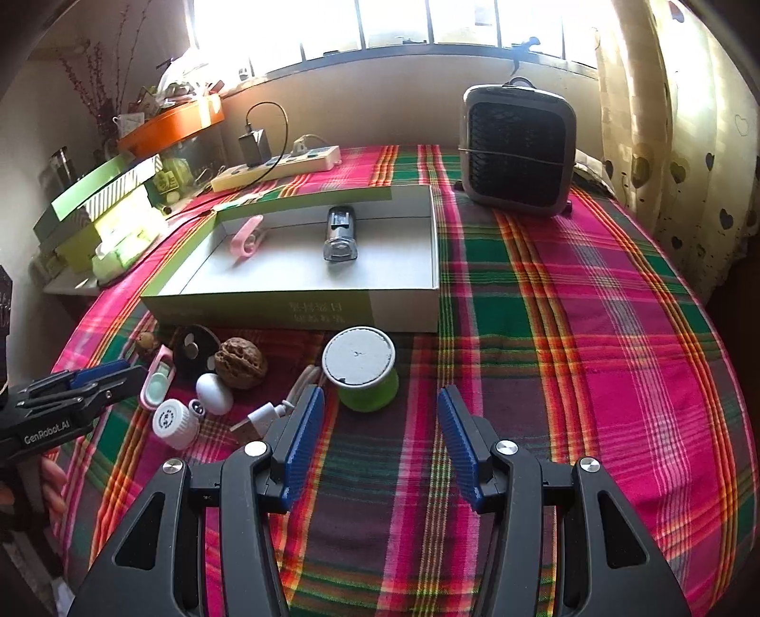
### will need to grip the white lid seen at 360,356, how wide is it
3.3 cm.

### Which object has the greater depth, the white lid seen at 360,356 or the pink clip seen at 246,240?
The pink clip.

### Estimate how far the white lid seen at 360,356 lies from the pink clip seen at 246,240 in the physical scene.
20.2 cm.

